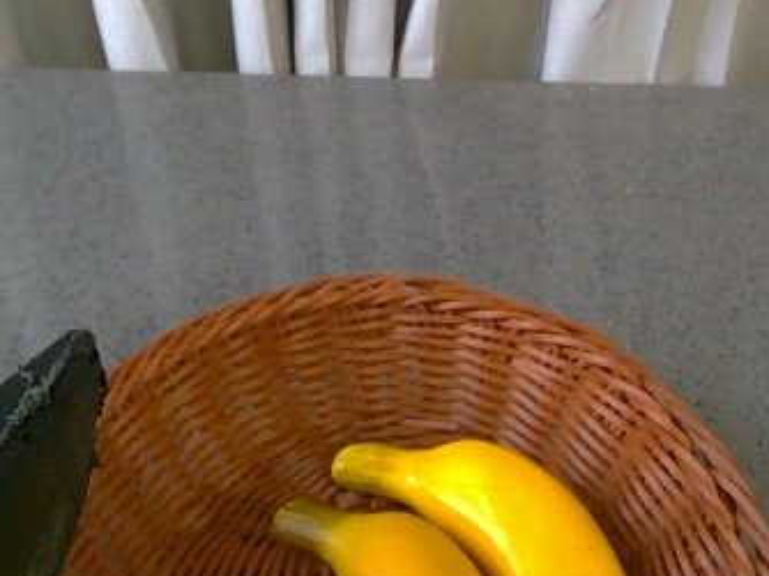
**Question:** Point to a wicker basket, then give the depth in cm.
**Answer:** (694, 478), 28.8 centimeters

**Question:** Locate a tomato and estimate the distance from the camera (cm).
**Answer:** The camera can't see the tomato from here.

